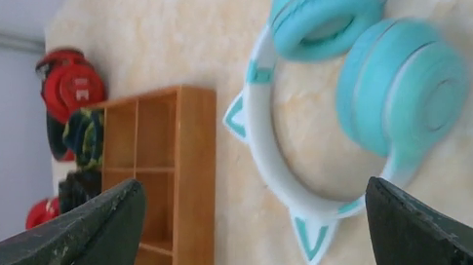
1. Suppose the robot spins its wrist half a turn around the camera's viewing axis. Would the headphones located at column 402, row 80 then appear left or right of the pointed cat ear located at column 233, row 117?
Left
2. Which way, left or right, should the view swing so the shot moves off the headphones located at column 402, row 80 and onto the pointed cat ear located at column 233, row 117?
Left
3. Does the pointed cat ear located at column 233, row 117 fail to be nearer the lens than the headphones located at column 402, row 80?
Yes
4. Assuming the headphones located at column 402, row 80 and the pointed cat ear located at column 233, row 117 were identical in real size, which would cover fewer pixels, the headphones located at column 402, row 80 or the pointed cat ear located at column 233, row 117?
The pointed cat ear
